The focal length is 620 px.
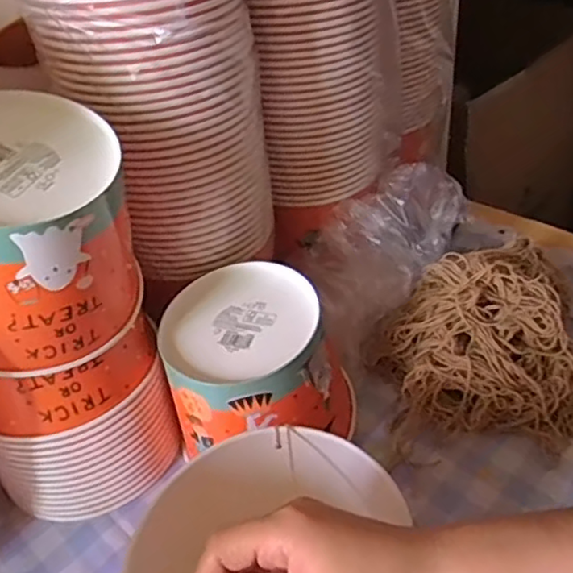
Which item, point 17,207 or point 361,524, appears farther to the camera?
point 17,207

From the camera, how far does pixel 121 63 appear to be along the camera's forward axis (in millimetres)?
430

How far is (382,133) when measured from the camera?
64.0 centimetres

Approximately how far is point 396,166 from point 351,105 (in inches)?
3.82

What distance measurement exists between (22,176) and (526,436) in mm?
458

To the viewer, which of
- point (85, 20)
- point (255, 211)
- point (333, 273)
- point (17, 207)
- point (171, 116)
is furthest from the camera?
point (333, 273)

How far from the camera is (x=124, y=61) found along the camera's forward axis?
0.43 metres

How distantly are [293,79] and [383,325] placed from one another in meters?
0.26

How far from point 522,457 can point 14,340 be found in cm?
41.8

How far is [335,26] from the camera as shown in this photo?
53.9 cm

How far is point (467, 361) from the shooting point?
1.817 ft

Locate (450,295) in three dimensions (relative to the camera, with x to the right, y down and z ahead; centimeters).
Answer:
(15.8, 0.7, 59.3)

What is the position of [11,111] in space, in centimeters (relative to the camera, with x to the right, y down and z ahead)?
(-18.6, -11.9, 41.3)

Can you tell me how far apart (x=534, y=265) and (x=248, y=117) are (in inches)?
13.94

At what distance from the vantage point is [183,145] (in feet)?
1.58

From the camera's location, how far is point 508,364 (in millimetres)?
558

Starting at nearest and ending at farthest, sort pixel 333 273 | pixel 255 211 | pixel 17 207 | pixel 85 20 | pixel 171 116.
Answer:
1. pixel 17 207
2. pixel 85 20
3. pixel 171 116
4. pixel 255 211
5. pixel 333 273

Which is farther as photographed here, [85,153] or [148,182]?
[148,182]

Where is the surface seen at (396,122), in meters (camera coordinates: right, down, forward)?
(0.121, -0.182, 0.663)

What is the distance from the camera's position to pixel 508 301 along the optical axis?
0.58 meters

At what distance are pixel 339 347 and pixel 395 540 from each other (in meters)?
0.33

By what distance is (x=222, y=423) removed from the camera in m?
0.49

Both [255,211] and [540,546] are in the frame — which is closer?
[540,546]
